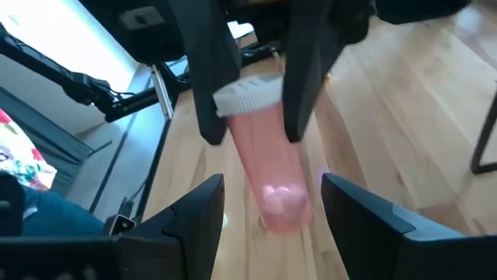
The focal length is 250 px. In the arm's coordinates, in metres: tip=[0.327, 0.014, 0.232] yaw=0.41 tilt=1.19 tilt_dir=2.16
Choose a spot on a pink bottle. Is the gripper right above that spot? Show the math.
Pink bottle: pixel (247, 99)
Going straight down, the gripper lands at: (278, 183)
Gap right in the image: about 0.004 m
Gap up in the image: about 0.007 m
Image right, in the arm's axes = (cos(yaw), sin(yaw)) = (cos(0.41), sin(0.41)) = (0.917, 0.399)
Image up, in the arm's axes = (-sin(yaw), cos(yaw)) = (-0.399, 0.917)
Move = gap right * image right + gap up * image up = 0.004 * (0.917, 0.399) + 0.007 * (-0.399, 0.917) = (0.001, 0.008) m
Goal = tip + move = (0.327, 0.014) + (0.001, 0.008) = (0.328, 0.022) m
Length of the move = sqrt(0.001^2 + 0.008^2) = 0.008 m
Lined up (within 0.02 m)? 0.008 < 0.02, so yes
